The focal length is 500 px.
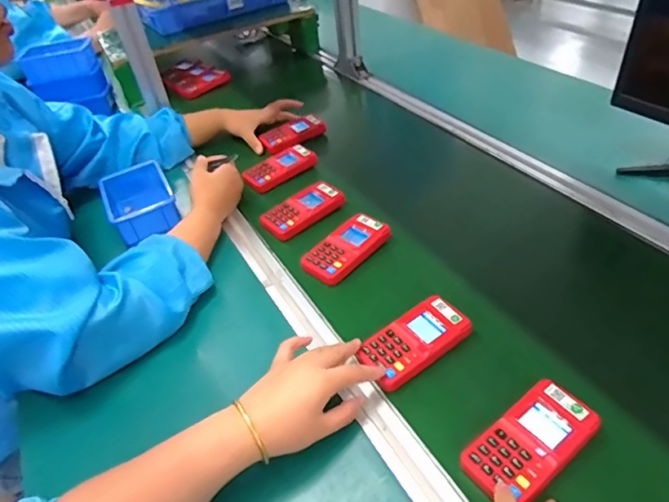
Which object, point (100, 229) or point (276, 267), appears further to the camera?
point (100, 229)

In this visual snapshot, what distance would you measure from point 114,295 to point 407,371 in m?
0.331

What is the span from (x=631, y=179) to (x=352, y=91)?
0.647 m

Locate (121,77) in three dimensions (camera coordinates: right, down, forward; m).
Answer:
(-0.471, -0.383, 1.119)

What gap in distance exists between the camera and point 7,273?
49.9 centimetres

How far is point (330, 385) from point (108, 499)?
0.197 metres

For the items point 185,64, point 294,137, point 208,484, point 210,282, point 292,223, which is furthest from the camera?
point 185,64

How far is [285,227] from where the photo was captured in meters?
0.724

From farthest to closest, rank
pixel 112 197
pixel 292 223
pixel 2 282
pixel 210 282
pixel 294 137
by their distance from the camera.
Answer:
1. pixel 294 137
2. pixel 112 197
3. pixel 292 223
4. pixel 210 282
5. pixel 2 282

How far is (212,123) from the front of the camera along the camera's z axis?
3.004 ft

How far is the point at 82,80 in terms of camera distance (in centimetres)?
106.2

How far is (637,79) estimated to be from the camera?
3.640 feet

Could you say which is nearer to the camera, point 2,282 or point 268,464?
point 268,464

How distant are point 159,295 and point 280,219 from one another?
21.6 cm

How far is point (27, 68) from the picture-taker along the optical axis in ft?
3.388

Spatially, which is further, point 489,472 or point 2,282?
point 2,282

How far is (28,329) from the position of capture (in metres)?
0.498

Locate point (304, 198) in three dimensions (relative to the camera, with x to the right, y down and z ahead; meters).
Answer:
(-0.044, -0.079, 0.754)

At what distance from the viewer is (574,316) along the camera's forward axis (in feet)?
2.598

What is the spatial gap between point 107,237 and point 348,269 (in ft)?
1.455

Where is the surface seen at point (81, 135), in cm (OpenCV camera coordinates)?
(-40.3, -18.4, 81.1)

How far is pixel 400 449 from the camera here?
18.35 inches

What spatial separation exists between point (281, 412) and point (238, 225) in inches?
14.38
